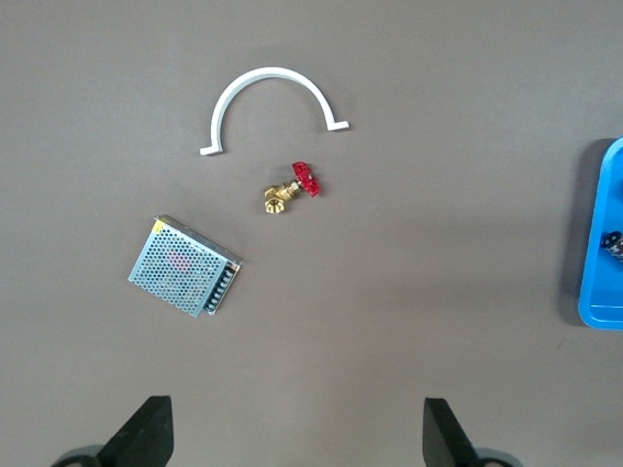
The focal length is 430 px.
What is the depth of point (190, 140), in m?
0.58
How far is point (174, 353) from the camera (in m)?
0.65
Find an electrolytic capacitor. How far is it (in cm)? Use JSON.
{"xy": [614, 242], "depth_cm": 57.0}
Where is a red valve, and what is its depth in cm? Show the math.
Pixel: (310, 184)
Edges: (295, 162), (316, 194)
Apparent span = sqrt((316 - 295)^2 + (194 - 162)^2) = 38 px
Real span: about 5.0 cm
Depth = focal length * real span / apparent span = 430 * 5.0 / 38 = 56.6 cm
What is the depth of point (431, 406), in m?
0.14
